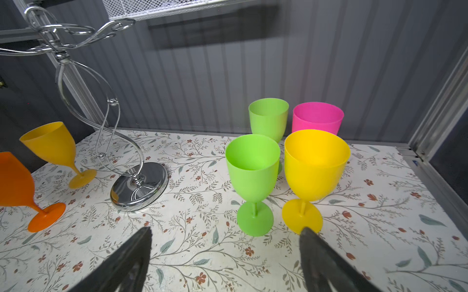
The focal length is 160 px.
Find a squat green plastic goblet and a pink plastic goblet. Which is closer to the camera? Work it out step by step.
Squat green plastic goblet: at (252, 151), depth ≈ 29.1 cm
Pink plastic goblet: at (314, 116), depth ≈ 34.8 cm
Comparison: 29.1 < 34.8
Answer: squat green plastic goblet
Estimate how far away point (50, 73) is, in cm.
62.9
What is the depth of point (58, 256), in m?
0.33
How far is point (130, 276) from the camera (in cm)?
7.4
